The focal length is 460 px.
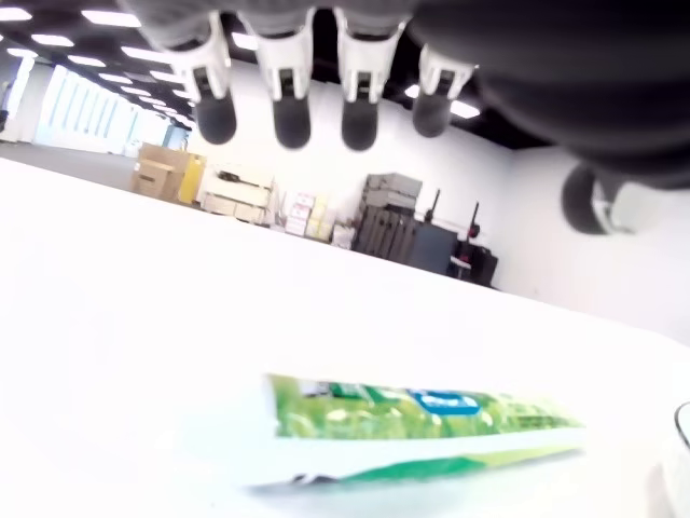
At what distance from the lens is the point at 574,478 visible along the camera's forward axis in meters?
0.12

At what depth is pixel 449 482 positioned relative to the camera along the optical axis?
0.11 m

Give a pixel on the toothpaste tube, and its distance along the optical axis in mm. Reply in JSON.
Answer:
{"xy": [421, 419], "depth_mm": 103}

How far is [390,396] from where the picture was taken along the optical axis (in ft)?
0.35

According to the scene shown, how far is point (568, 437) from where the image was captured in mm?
132

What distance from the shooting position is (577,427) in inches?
5.33

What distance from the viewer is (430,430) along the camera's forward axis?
0.10m

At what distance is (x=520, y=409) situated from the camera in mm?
123

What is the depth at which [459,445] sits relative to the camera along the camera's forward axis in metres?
0.10
